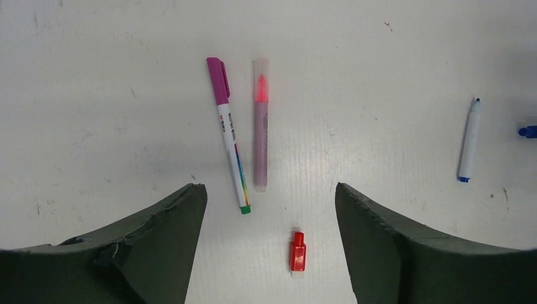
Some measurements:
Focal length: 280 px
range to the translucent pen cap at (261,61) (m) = 0.25
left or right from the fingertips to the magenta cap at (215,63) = left
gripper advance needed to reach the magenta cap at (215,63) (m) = 0.13
